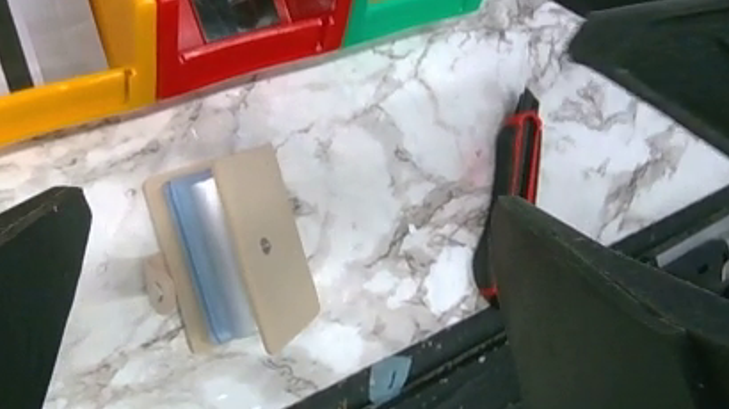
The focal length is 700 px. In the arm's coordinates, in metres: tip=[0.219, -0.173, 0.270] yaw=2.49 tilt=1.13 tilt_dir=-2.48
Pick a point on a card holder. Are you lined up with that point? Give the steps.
Card holder: at (232, 269)
Where the gripper would land if it went straight down: (73, 242)
Gap right in the image ~ 0.079 m
Gap up in the image ~ -0.014 m
Image right, in the arm's axes = (cos(yaw), sin(yaw)) = (cos(2.49), sin(2.49)) = (-0.795, 0.606)
Image up, in the arm's axes = (-sin(yaw), cos(yaw)) = (-0.606, -0.795)
Move = gap right * image right + gap up * image up = 0.079 * (-0.795, 0.606) + (-0.014) * (-0.606, -0.795) = (-0.054, 0.059) m
Target = tip + move = (0.219, -0.173) + (-0.054, 0.059) = (0.165, -0.114) m
Distance to move = sqrt((-0.054)**2 + 0.059**2) = 0.080 m
Lined up (within 0.02 m)? 0.080 >= 0.02, so no
